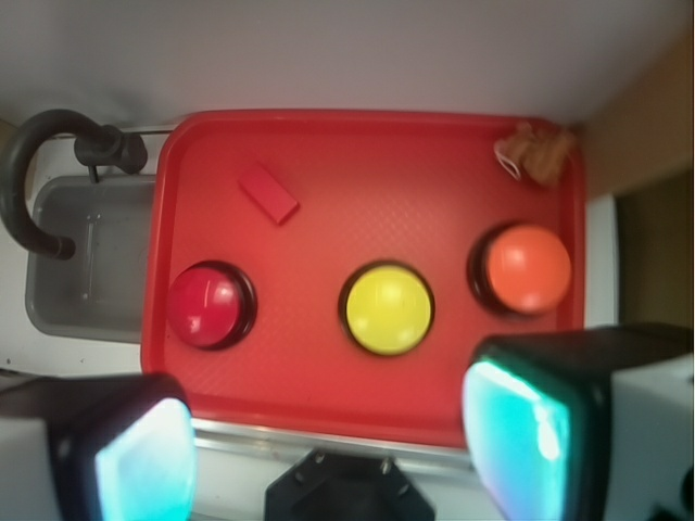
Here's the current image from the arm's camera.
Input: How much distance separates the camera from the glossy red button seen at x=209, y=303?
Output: Approximately 12.4in.
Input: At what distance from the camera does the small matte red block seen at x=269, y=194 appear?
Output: Looks like 13.3in.
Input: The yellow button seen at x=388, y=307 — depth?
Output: Approximately 11.9in.
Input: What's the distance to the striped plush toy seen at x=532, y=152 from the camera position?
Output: Looks like 12.3in.
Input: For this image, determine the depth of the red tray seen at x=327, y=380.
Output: Maybe 13.1in.
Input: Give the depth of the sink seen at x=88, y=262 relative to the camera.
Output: Roughly 14.5in.
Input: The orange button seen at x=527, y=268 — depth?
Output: The camera is 11.5in from the orange button seen at x=527, y=268.
